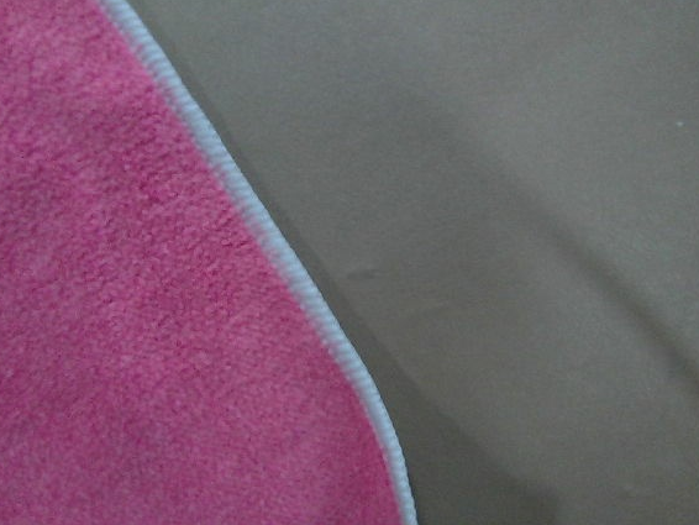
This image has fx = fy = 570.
**the depth at the spot at (175, 321)?
A) 4.0 inches
B) 6.1 inches**
B

**Depth of the spot at (262, 227) from the viewer?
A) 2.8 inches
B) 6.0 inches**
B

**What depth would a depth sensor at the camera report for the spot at (592, 83)?
A) 5.9 inches
B) 9.8 inches**
A

**What's the depth to the spot at (535, 195)?
A) 2.7 inches
B) 13.1 inches
C) 6.0 inches**
C

**What is the distance between the camera and the spot at (541, 138)?
A) 2.9 inches
B) 25.1 inches
C) 6.0 inches
D) 12.2 inches**
C

**Checking: how far is the spot at (577, 24) from my camera right now?
A) 9.2 inches
B) 5.9 inches**
B

